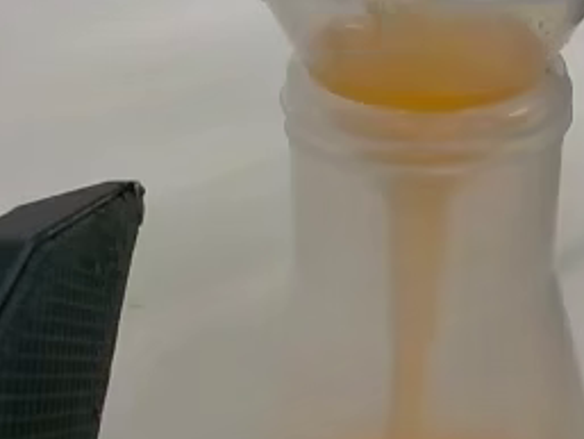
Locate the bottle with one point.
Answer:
[426,433]

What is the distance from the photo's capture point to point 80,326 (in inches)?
3.23

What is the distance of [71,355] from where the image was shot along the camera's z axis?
0.263 ft

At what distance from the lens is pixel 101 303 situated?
0.09m

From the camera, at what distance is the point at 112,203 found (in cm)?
9.4

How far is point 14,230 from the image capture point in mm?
79

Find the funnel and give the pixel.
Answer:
(430, 12)
